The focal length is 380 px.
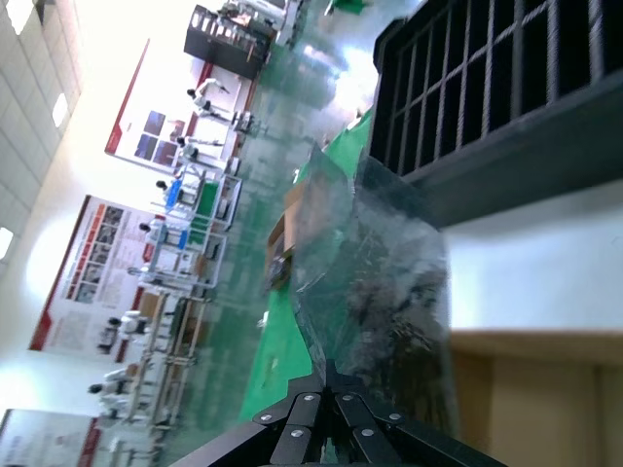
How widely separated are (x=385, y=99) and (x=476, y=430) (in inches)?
19.95

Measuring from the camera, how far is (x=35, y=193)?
6.252m

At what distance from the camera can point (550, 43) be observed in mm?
381

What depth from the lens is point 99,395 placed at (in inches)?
230.28

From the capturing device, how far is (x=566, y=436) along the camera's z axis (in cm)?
37.6

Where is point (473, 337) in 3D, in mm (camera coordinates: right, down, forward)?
(147, 94, 339)

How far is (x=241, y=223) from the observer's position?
5.821 meters

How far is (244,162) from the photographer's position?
6.841 metres

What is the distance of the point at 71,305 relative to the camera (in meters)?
6.378

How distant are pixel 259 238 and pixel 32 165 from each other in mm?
4081

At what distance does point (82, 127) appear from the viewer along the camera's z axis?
658.9 centimetres

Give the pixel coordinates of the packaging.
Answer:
(389,293)

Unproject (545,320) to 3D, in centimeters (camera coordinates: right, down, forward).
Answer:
(27.0, 10.1, 43.2)

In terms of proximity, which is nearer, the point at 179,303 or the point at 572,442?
the point at 572,442

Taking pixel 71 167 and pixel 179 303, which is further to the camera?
pixel 71 167

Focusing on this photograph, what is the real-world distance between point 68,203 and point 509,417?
7476mm

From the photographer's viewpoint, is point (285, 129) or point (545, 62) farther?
point (285, 129)

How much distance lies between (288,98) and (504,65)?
4.884m
